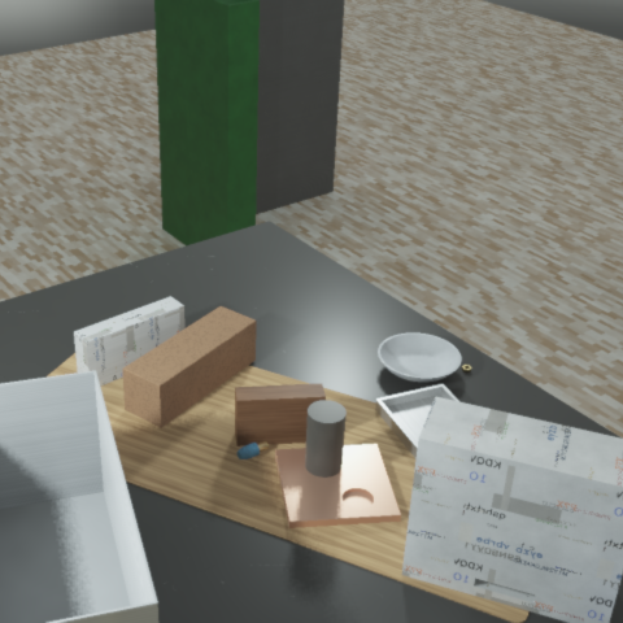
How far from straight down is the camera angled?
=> 59°
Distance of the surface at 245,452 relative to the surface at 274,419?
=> 5 cm
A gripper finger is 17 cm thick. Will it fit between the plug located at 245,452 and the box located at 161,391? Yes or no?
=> no
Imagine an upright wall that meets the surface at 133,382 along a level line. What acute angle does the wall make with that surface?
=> 1°
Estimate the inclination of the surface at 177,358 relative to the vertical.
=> 90°
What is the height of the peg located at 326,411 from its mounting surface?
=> 7 cm
